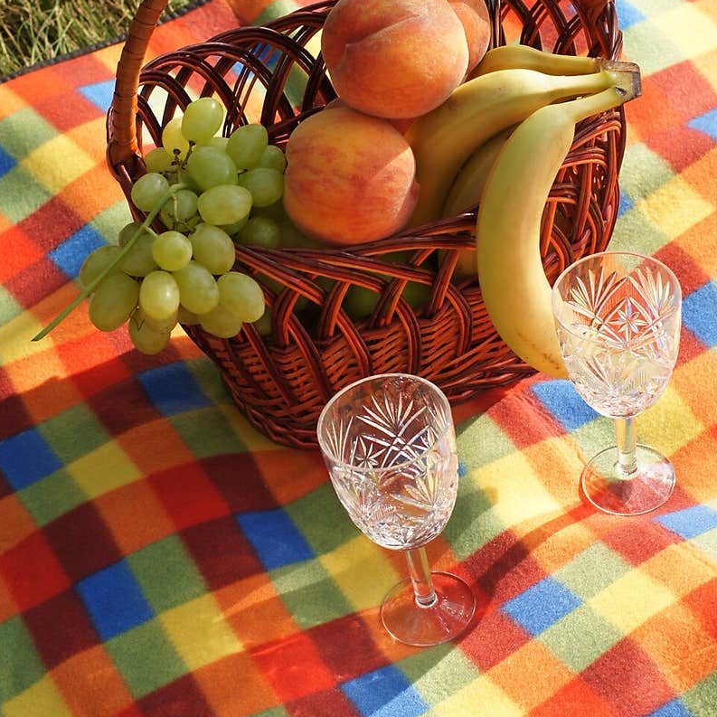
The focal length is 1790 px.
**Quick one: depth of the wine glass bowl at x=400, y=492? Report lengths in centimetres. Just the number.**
89.9

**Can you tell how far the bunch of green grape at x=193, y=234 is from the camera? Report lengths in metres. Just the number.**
0.952

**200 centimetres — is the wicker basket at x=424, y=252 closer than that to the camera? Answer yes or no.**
Yes.

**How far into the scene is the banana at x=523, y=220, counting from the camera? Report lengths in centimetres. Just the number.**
94.8

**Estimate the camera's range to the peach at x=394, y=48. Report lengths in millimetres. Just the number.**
957

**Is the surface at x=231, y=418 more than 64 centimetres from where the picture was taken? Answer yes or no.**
Yes.

